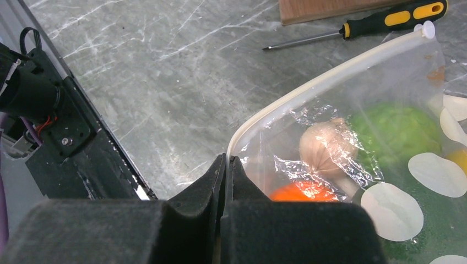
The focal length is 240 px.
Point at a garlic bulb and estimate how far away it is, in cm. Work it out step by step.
Pixel: (328, 149)
Edges: (320, 123), (337, 179)
Span in the image = sqrt((337 - 320)^2 + (179 - 123)^2) = 59 px
Real span: about 4.7 cm
Distance = focal length * real span / span in the image = 240 * 4.7 / 59 = 19.1 cm
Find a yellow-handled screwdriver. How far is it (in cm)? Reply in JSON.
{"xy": [401, 17], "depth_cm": 25.6}
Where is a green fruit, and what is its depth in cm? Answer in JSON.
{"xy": [390, 118], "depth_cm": 20.0}
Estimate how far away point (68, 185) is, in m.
0.329
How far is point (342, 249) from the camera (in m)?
0.029
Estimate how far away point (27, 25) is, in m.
0.414
